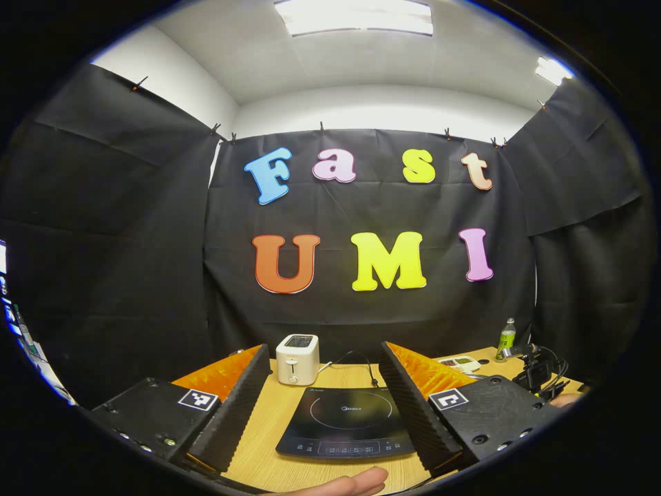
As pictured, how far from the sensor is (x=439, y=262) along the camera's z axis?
0.95m

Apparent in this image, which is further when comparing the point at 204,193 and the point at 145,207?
the point at 204,193

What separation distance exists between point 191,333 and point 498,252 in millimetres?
1529

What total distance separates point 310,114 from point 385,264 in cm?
184.5

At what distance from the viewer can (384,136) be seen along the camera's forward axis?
113.7cm

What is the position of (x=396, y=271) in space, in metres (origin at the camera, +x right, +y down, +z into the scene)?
(0.298, 0.118, 0.961)

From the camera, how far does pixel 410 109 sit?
1.63 m

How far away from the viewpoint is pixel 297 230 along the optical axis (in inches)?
39.54

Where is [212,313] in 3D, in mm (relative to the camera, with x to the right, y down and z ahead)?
(-545, 343, 869)

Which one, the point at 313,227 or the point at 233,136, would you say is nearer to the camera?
the point at 313,227

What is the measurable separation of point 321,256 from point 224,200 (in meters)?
0.60

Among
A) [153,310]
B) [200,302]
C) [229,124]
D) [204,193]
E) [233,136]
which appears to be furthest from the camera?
[229,124]

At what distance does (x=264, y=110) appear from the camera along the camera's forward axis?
1.89 metres

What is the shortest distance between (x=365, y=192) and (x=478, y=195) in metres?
0.66

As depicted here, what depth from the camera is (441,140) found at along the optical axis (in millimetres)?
1132

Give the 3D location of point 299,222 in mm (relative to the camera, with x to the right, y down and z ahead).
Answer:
(-146, -137, 1013)

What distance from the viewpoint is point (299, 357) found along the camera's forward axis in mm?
570

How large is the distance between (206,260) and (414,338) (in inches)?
41.17

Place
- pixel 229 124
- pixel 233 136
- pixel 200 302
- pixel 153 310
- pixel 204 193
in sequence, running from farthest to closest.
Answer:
1. pixel 229 124
2. pixel 233 136
3. pixel 204 193
4. pixel 200 302
5. pixel 153 310

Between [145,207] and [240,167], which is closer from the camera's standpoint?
[145,207]

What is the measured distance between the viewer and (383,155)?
1102 mm

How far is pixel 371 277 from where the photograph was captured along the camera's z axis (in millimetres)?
957

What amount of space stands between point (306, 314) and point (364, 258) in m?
0.38
